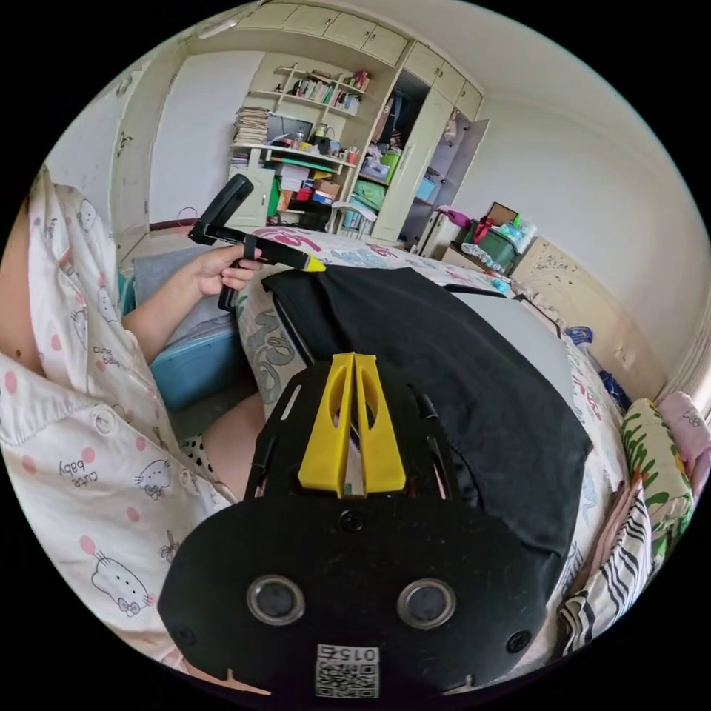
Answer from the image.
For the log: distance between the spot at pixel (524, 253) and the spot at pixel (432, 231)?
A) 1925 millimeters
B) 942 millimeters
Answer:
B)
Where along the depth axis is the spot at pixel (524, 253), counting from the camera?
A) 1436 millimeters
B) 724 millimeters
C) 365 millimeters
D) 2851 millimeters
Answer:
A)
If you measured from the camera, how much farther would the spot at pixel (432, 231) be than the spot at pixel (213, 392)?
A) 2490 millimeters
B) 1290 millimeters
Answer:
B)
